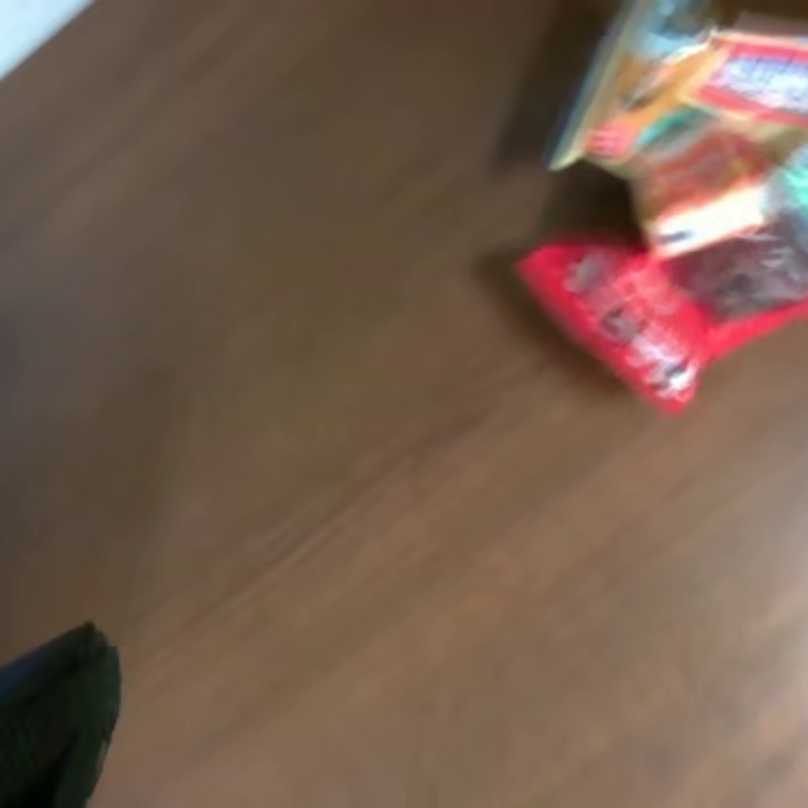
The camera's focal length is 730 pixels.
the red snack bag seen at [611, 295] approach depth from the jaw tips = 30.6 centimetres
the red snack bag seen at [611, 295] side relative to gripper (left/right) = Right
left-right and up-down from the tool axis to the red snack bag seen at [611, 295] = Right: 7.7 centimetres, down: 3.9 centimetres
